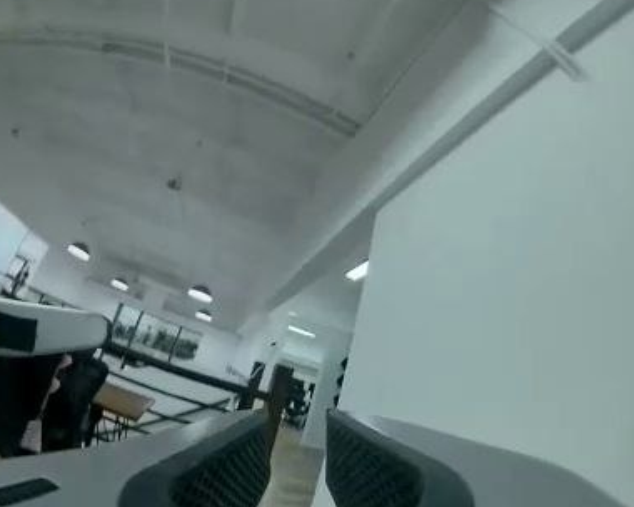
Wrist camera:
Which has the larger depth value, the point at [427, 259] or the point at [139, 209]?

The point at [139, 209]

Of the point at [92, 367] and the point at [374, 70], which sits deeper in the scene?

The point at [374, 70]

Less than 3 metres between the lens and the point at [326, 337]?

No

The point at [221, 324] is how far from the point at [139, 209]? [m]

2.92 metres

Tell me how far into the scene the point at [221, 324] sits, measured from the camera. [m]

5.05 metres

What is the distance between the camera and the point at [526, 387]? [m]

0.35 metres

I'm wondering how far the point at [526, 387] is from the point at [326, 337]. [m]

4.17 metres

